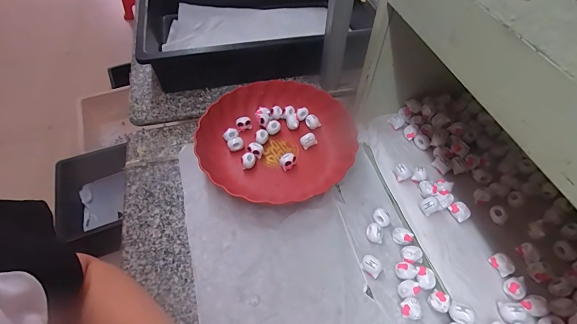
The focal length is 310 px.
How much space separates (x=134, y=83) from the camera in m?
0.617

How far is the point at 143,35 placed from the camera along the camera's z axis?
573 millimetres

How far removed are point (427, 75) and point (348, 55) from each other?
16.1cm

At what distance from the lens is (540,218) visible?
0.423 m

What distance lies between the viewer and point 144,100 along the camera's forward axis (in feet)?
1.919

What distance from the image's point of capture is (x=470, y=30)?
0.883 feet

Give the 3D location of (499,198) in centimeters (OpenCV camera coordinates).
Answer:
(30.2, 5.2, 44.8)

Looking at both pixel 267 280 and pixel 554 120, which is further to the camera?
pixel 267 280

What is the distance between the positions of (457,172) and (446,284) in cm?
17.6

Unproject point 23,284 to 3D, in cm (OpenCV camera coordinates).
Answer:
(-16.3, 7.6, 19.3)

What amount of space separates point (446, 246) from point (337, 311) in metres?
0.169

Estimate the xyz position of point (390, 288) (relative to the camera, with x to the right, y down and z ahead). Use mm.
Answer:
(128, 160, 395)

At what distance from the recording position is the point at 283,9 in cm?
75.4

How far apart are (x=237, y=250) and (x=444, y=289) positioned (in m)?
0.264

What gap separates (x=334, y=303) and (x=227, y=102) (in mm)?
355

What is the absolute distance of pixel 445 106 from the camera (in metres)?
0.526

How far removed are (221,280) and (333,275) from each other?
142 millimetres

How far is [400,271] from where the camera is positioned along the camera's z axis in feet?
1.287

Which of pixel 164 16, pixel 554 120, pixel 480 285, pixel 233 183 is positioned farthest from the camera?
pixel 164 16

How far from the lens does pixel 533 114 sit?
228 mm

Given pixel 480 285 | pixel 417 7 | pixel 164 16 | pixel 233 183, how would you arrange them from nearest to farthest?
pixel 417 7
pixel 480 285
pixel 233 183
pixel 164 16

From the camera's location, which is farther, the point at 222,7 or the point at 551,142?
the point at 222,7

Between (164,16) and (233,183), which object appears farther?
(164,16)
